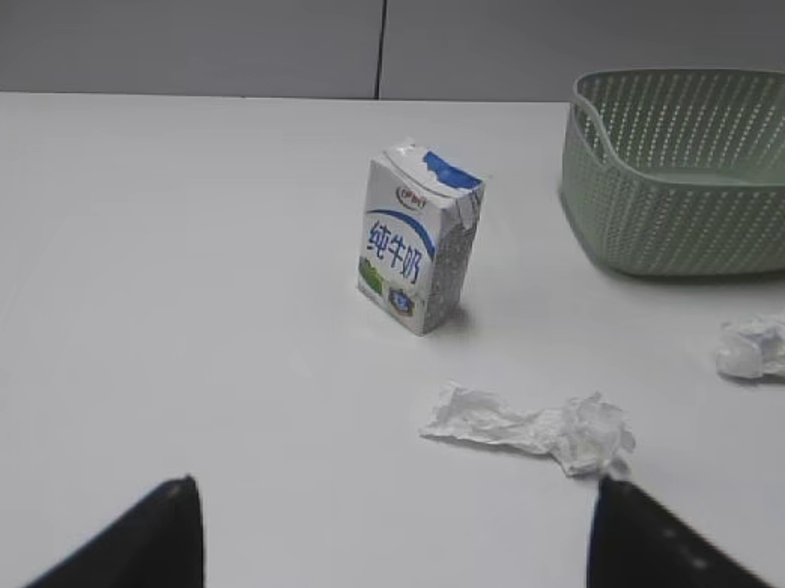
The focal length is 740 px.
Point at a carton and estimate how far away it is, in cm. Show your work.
Location: (417, 238)
Edges: (363, 228), (471, 249)
Span in the image = √((471 − 363)² + (249 − 228)²) = 110 px
Actual span ≈ 6.2 cm
Depth = focal length × actual span ÷ span in the image = 740 × 6.2 ÷ 110 = 41.7 cm
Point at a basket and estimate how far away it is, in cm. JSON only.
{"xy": [710, 241], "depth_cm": 48.3}
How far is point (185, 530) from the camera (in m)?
0.109
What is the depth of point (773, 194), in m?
0.450
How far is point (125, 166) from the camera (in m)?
0.571
